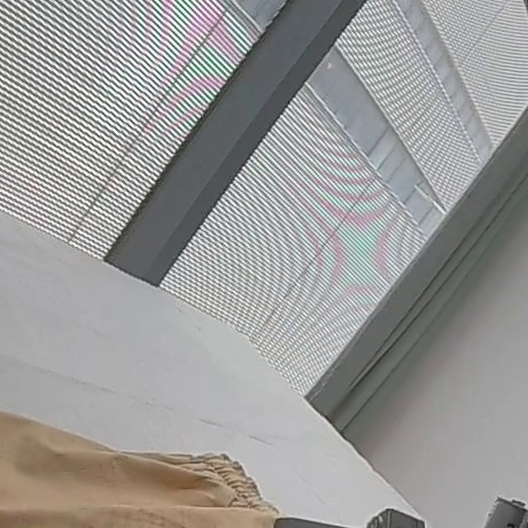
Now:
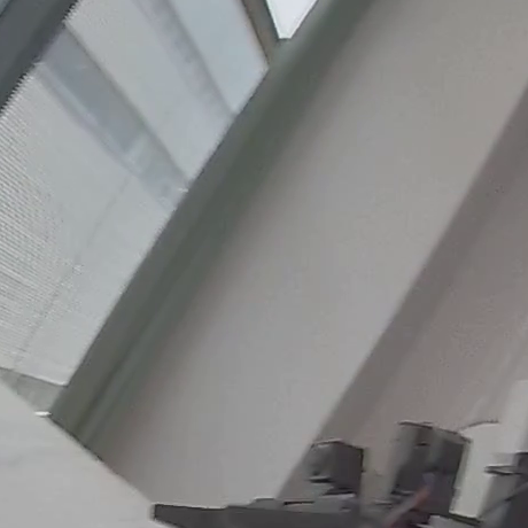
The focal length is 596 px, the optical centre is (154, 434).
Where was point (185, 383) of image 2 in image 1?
[441, 395]
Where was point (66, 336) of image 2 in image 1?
[327, 330]
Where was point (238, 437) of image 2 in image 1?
[489, 460]
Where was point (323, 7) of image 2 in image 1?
out of view
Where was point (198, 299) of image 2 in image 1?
[464, 308]
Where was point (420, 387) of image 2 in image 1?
out of view
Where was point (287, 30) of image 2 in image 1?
out of view
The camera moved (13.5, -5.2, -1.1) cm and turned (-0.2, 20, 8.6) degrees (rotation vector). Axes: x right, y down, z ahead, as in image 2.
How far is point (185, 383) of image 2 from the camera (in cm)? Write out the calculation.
Same point in image 1: (441, 395)
Lens distortion: too large to triangulate
Estimated depth ~ 230.2 cm
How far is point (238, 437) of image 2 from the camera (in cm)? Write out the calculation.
Same point in image 1: (489, 460)
Lens distortion: too large to triangulate
Estimated depth ~ 220.7 cm
